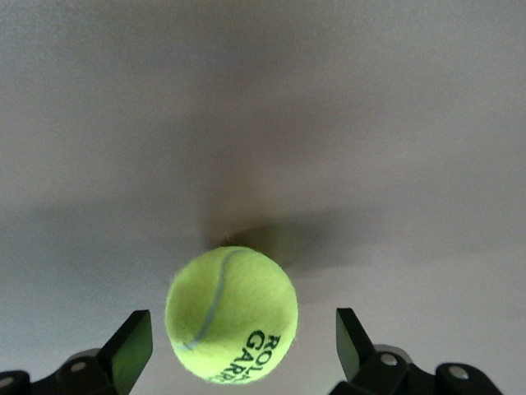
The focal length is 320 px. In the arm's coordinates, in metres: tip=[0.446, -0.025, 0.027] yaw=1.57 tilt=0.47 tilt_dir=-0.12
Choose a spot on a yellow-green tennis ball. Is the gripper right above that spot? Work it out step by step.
Yellow-green tennis ball: pixel (231, 314)
Going straight down, the gripper lands at: (243, 314)
Error right in the picture ≈ -0.002 m
Error up in the picture ≈ 0.026 m
Picture right, in the arm's axes = (cos(yaw), sin(yaw)) = (cos(1.57), sin(1.57)) = (0.001, 1.000)
Picture up, in the arm's axes = (-sin(yaw), cos(yaw)) = (-1.000, 0.001)
Move = error right × picture right + error up × picture up = -0.002 × (0.001, 1.000) + 0.026 × (-1.000, 0.001) = (-0.026, -0.002) m
Goal = tip + move = (0.446, -0.025) + (-0.026, -0.002) = (0.420, -0.027) m
Distance to move = √((-0.026)² + (-0.002)²) = 0.026 m
Lined up (within 0.02 m)? 0.026 ≥ 0.02, so no
